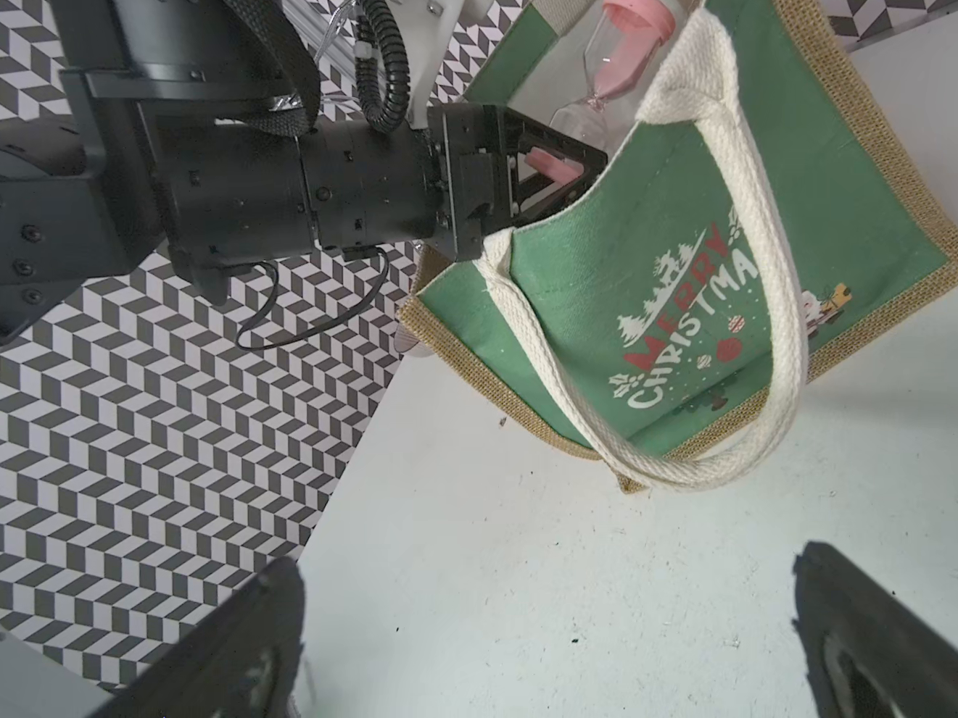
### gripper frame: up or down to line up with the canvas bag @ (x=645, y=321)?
down

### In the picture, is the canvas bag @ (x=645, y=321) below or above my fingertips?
Above

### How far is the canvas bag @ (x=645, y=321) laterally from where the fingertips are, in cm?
right 6

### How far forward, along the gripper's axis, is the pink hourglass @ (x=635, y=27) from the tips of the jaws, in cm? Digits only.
29

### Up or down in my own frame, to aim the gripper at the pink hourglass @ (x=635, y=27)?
up

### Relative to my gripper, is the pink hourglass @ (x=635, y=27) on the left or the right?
right

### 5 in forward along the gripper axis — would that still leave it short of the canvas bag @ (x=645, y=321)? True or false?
True

